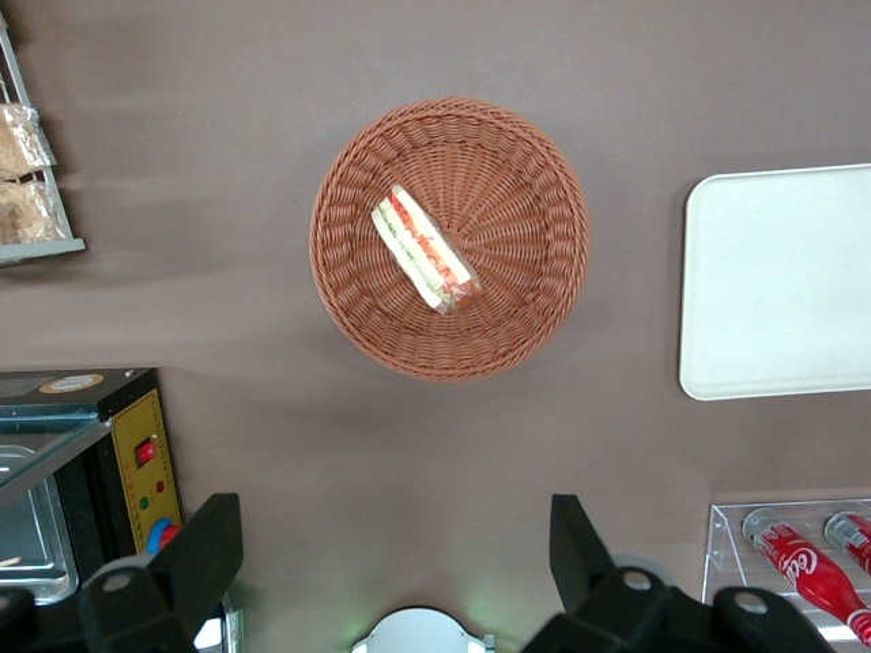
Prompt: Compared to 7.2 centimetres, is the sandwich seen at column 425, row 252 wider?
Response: no

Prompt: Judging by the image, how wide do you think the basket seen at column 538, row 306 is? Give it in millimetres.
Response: 292

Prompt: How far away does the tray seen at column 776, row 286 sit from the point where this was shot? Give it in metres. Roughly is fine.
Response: 0.61

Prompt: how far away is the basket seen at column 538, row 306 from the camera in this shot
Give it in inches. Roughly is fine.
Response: 23

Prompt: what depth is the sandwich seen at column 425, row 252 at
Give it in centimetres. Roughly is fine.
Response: 51

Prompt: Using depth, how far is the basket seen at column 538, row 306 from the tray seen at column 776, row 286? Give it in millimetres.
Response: 284

